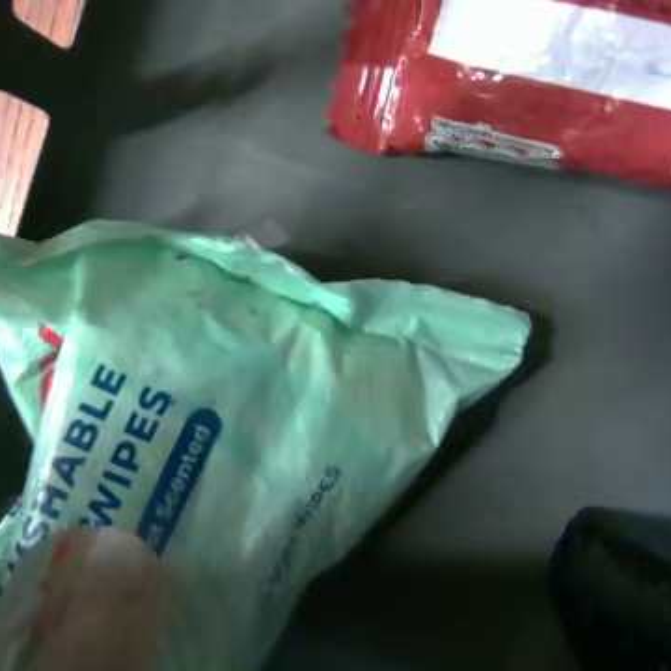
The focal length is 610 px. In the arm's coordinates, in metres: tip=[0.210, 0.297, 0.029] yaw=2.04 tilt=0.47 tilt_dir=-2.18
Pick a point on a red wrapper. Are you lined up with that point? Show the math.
Red wrapper: at (597, 84)
Going straight down, the gripper lands at: (260, 550)
Error right in the image ≈ 0.046 m
Error up in the image ≈ 0.068 m
Image right, in the arm's axes = (cos(yaw), sin(yaw)) = (cos(2.04), sin(2.04)) = (-0.452, 0.892)
Image up, in the arm's axes = (-sin(yaw), cos(yaw)) = (-0.892, -0.452)
Move = error right * image right + error up * image up = 0.046 * (-0.452, 0.892) + 0.068 * (-0.892, -0.452) = (-0.081, 0.010) m
Goal = tip + move = (0.210, 0.297) + (-0.081, 0.010) = (0.129, 0.307) m
Length of the move = sqrt((-0.081)^2 + 0.010^2) = 0.082 m
Lined up (within 0.02 m)? 0.082 >= 0.02, so no
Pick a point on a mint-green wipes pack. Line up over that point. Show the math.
Mint-green wipes pack: at (224, 448)
Going straight down, the gripper lands at: (260, 550)
Error right in the image ≈ 0.001 m
Error up in the image ≈ 0.022 m
Image right, in the arm's axes = (cos(yaw), sin(yaw)) = (cos(2.04), sin(2.04)) = (-0.452, 0.892)
Image up, in the arm's axes = (-sin(yaw), cos(yaw)) = (-0.892, -0.452)
Move = error right * image right + error up * image up = 0.001 * (-0.452, 0.892) + 0.022 * (-0.892, -0.452) = (-0.020, -0.009) m
Goal = tip + move = (0.210, 0.297) + (-0.020, -0.009) = (0.190, 0.288) m
Length of the move = sqrt((-0.020)^2 + (-0.009)^2) = 0.022 m
Already lined up (within 0.02 m)? 0.022 >= 0.02, so no
